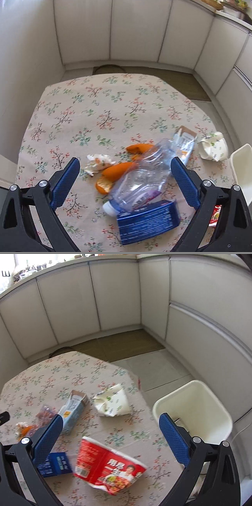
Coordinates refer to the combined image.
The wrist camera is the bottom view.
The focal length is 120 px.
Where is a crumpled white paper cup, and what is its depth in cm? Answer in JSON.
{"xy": [113, 403], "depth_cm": 29.0}
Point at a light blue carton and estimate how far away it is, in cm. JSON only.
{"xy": [73, 413], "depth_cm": 27.9}
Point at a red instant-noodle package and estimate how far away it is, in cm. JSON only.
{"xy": [107, 464], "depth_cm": 19.8}
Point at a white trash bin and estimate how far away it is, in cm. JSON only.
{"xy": [196, 409], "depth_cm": 36.5}
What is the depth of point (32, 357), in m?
0.986
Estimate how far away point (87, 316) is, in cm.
86.6
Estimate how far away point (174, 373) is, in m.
0.706
